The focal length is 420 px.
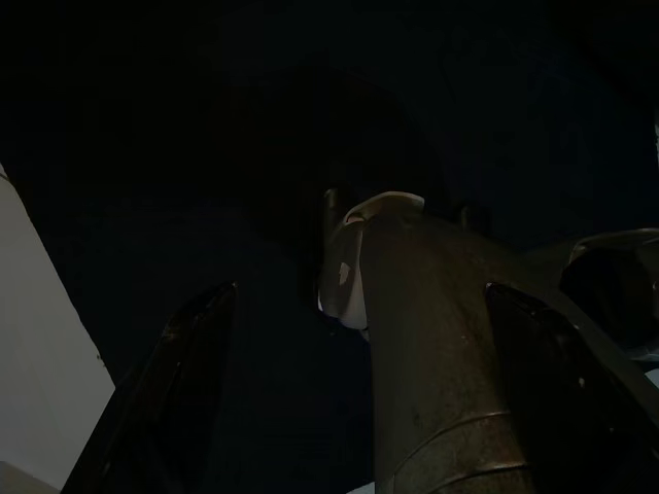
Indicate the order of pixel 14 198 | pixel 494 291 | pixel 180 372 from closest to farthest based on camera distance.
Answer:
pixel 180 372, pixel 494 291, pixel 14 198

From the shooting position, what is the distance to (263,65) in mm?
568

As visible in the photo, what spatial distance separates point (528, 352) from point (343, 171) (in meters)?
0.54

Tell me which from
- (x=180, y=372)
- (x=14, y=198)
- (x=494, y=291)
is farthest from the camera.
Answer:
(x=14, y=198)

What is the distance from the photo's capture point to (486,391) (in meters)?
0.11

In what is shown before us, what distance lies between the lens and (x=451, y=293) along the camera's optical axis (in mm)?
142

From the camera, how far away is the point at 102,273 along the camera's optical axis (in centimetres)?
56.9

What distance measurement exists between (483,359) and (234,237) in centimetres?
51.2

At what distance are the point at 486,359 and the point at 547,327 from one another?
0.04 m

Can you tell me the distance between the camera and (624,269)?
29.1cm

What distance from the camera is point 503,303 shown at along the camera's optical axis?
0.10m

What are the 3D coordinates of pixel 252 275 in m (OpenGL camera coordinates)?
(-0.118, -0.042, -0.604)

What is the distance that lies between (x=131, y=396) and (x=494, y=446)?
7.7 centimetres

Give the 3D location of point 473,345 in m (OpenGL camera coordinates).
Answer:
(0.040, -0.029, -0.122)

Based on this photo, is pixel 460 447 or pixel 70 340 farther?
pixel 70 340

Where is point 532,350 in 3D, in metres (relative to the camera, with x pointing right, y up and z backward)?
(0.041, -0.022, -0.087)

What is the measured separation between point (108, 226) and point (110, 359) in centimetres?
18.8

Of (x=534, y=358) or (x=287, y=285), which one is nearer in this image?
(x=534, y=358)

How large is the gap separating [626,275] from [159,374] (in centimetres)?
31.8

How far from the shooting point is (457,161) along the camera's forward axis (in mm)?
649

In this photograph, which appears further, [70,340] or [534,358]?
[70,340]

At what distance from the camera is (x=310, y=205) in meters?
0.61

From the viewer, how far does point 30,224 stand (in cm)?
52.5
